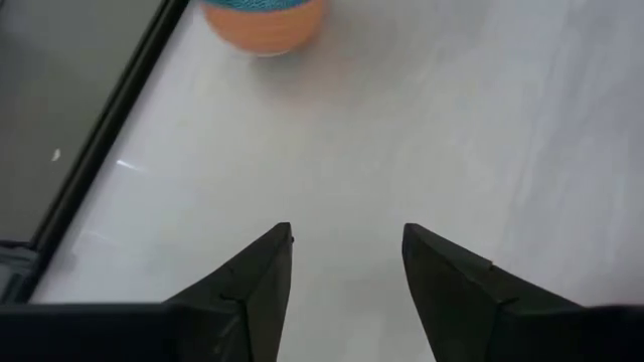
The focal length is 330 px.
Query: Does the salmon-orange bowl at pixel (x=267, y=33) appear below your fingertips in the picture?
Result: No.
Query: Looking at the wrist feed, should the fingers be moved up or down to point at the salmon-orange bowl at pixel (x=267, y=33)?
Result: Up, in the camera frame.
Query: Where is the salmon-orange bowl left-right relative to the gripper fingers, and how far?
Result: Approximately 2.3 inches to the left.
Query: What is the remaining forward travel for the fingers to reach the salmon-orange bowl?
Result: Around 8.1 inches to go.
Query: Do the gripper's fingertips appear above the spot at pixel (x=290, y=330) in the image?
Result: Yes.
